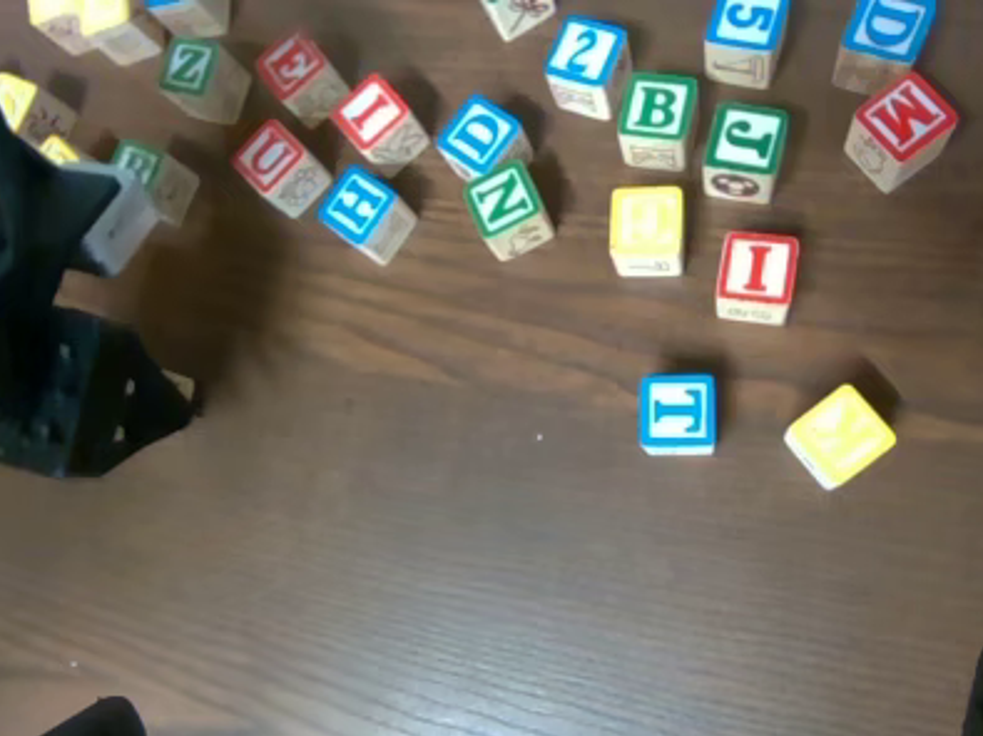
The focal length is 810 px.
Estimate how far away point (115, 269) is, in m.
0.337
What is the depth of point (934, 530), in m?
0.332
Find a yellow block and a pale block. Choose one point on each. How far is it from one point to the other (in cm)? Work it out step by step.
Yellow block: pixel (839, 436), depth ≈ 31.8 cm
Pale block: pixel (732, 48), depth ≈ 34.6 cm
Offset across the image ≈ 17.1 cm
Depth offset = 34.6 − 31.8 = 2.8 cm
Total distance = √(offset across the image² + depth offset²) = √(17.1² + 2.8²) = 17.3 cm
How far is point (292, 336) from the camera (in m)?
0.412
